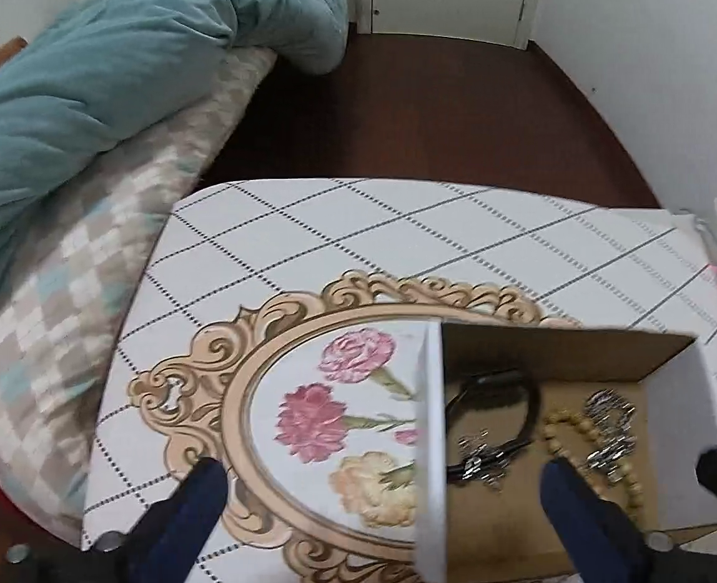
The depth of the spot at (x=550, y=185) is 1.03 m.
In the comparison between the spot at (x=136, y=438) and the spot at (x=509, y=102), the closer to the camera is the spot at (x=136, y=438).
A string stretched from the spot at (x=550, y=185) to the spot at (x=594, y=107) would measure 0.60 m.
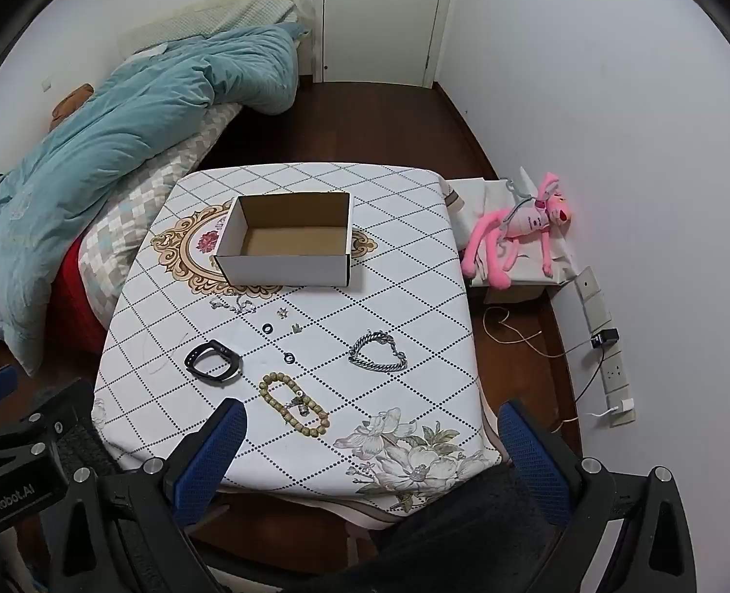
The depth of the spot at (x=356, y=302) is 0.41 m.
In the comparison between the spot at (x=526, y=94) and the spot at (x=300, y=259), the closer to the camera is the spot at (x=300, y=259).
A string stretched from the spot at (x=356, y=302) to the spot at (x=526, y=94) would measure 1.10 m.
